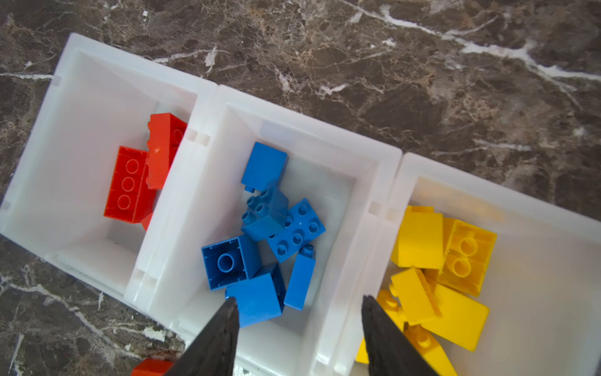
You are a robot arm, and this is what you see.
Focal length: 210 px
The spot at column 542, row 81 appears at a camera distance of 0.19 metres.
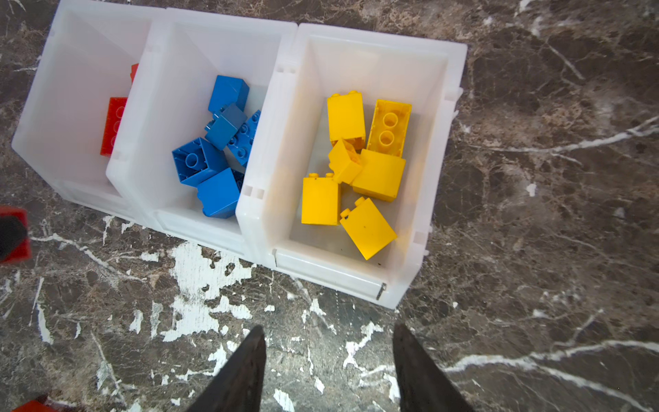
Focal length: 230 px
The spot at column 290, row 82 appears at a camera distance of 0.17 metres.
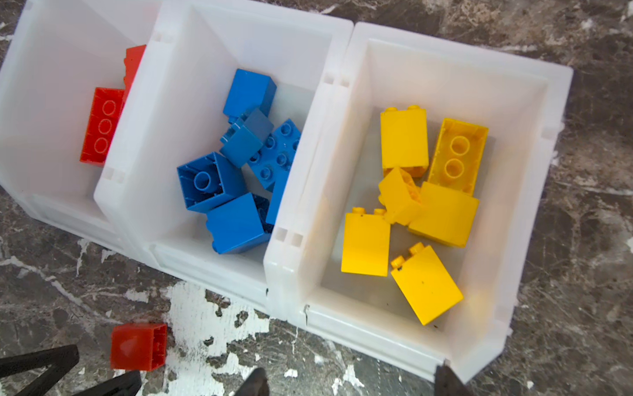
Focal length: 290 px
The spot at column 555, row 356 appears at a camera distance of 0.18 metres.
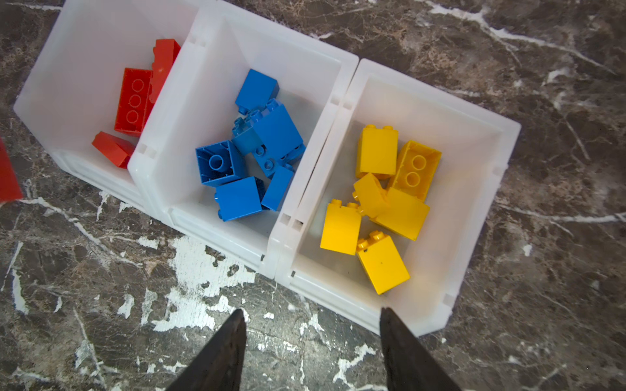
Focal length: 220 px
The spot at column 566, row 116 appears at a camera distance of 0.23 metres.
